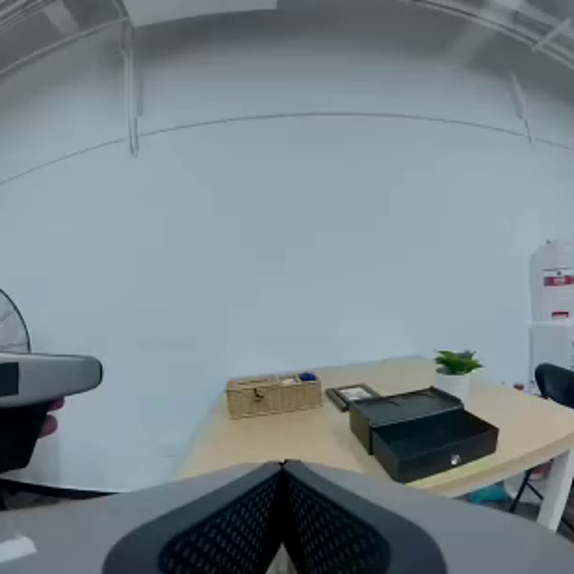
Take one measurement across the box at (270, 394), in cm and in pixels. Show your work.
Actual size ≈ 30.1 cm
Edge pixels: (226, 399), (321, 389)
Size in pixels = sqrt((321 - 226)^2 + (399 - 389)^2) = 96 px
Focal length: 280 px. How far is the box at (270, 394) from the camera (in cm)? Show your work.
Depth = focal length * actual size / size in pixels = 280 * 30.1 / 96 = 87.8 cm
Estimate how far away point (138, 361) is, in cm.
135.9
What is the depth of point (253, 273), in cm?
137.3
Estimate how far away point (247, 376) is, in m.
1.403
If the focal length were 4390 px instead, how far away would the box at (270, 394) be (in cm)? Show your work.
Depth = focal length * actual size / size in pixels = 4390 * 30.1 / 96 = 1376.4 cm
